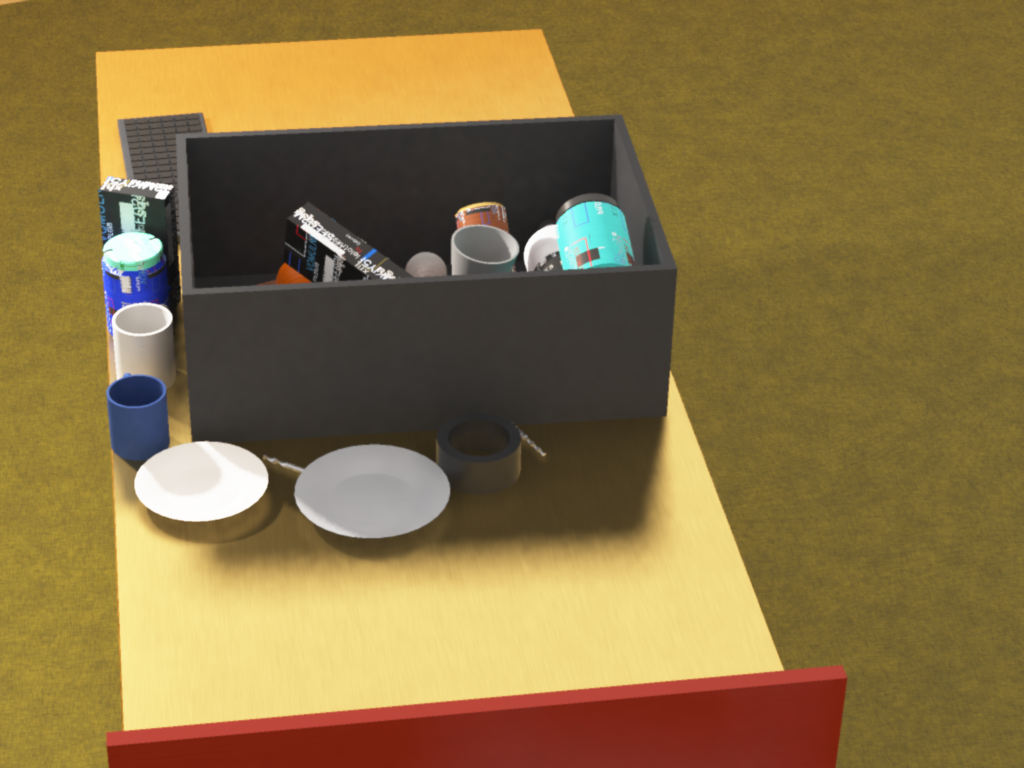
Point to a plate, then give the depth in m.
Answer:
(372,491), 2.921 m

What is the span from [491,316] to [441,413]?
0.15m

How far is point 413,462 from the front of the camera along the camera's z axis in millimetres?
2954

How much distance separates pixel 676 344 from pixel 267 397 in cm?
193.7

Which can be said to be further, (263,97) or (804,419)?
(804,419)

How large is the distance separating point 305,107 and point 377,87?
129 mm

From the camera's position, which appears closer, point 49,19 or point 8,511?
point 8,511

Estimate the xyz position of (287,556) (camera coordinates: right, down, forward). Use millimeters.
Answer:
(-262, 201, 2820)

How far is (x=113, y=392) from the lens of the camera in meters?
2.97

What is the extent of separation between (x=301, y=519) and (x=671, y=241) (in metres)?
2.38

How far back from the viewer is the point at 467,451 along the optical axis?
2998mm

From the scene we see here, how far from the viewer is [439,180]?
3.28 metres

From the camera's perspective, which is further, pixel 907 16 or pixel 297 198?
pixel 907 16

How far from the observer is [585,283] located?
2941mm

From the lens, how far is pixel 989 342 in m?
4.83

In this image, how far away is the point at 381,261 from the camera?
3.01m

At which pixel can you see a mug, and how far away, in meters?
[145, 342], 3.042 meters

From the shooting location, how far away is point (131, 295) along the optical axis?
313.3cm

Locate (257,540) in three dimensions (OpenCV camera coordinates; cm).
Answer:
(-30.0, 18.4, 284.4)
